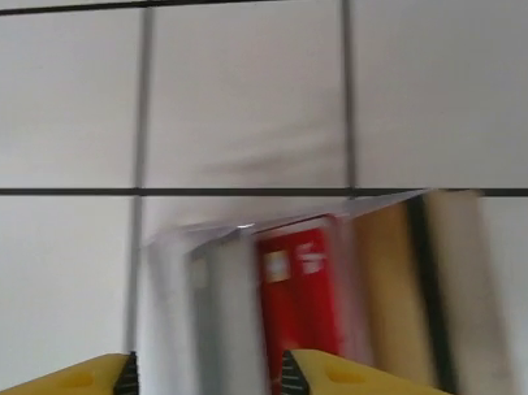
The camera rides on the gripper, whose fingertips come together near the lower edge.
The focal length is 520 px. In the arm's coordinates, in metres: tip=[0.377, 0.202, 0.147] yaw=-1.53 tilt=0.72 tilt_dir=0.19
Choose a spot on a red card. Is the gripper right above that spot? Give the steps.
Red card: at (301, 302)
Going straight down, the gripper lands at: (241, 350)
Error right in the image: about 0.021 m
Error up in the image: about 0.016 m
Image right, in the arm's axes = (cos(yaw), sin(yaw)) = (cos(-1.53), sin(-1.53)) = (0.041, -0.999)
Image up, in the arm's axes = (-sin(yaw), cos(yaw)) = (0.999, 0.041)
Move = error right * image right + error up * image up = 0.021 * (0.041, -0.999) + 0.016 * (0.999, 0.041) = (0.017, -0.020) m
Target = tip + move = (0.377, 0.202) + (0.017, -0.020) = (0.394, 0.182) m
Length of the move = sqrt(0.017^2 + (-0.020)^2) = 0.026 m
Lined up (within 0.02 m)? 0.026 >= 0.02, so no
